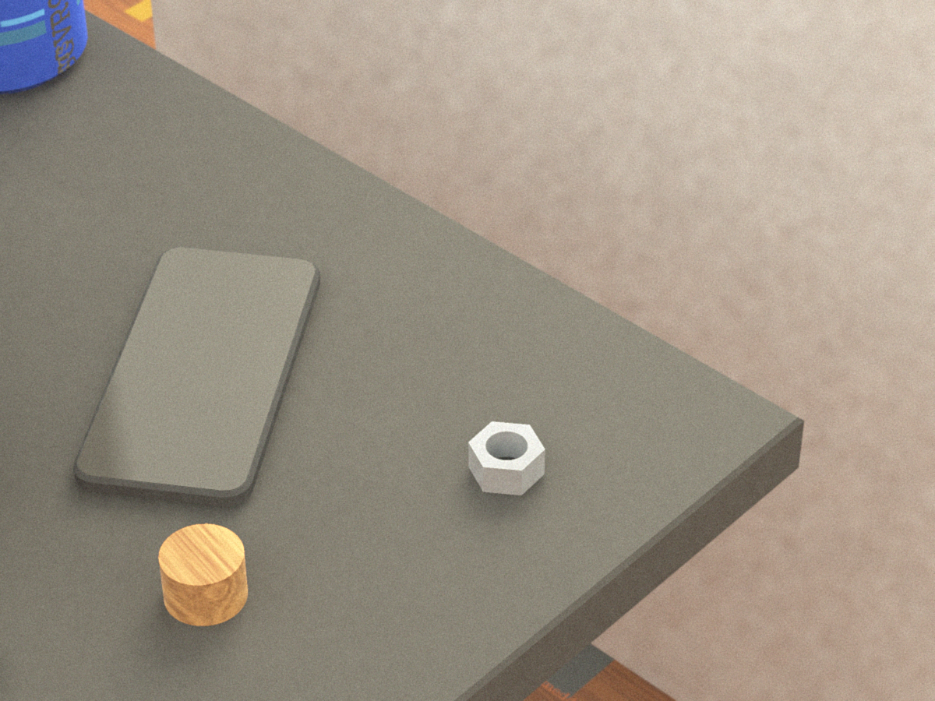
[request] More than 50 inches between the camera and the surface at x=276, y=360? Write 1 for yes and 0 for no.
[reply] 0
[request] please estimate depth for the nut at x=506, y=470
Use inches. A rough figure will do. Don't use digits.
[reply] thirty-six inches
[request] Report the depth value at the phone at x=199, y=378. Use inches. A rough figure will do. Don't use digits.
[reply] thirty-eight inches
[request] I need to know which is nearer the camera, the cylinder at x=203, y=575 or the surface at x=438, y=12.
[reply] the cylinder at x=203, y=575
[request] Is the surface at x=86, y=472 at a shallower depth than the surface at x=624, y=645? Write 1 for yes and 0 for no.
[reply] 1
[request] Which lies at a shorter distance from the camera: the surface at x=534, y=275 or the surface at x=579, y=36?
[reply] the surface at x=534, y=275
